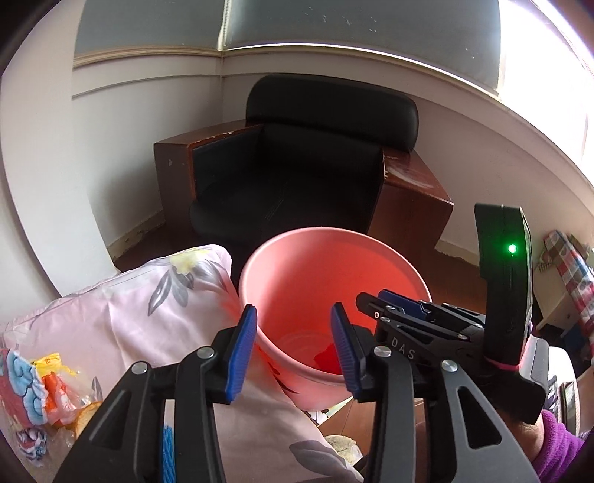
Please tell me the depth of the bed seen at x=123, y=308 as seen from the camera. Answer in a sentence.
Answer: The camera sees the bed seen at x=123, y=308 at a depth of 21.3 cm.
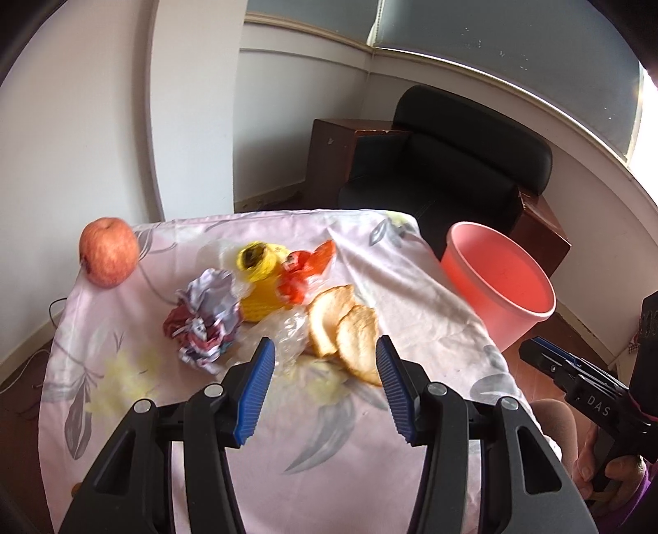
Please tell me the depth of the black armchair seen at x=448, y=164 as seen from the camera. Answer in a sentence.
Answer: The camera sees the black armchair seen at x=448, y=164 at a depth of 94.2 cm.
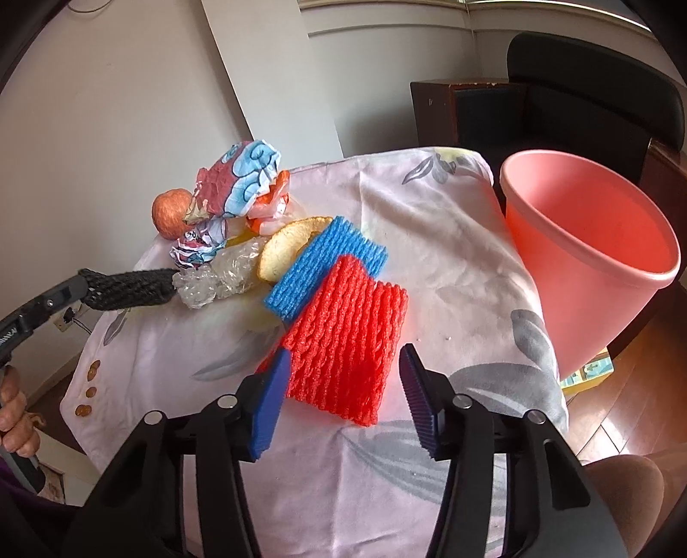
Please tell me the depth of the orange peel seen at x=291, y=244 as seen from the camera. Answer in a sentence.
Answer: The camera sees the orange peel seen at x=291, y=244 at a depth of 22.0 cm.
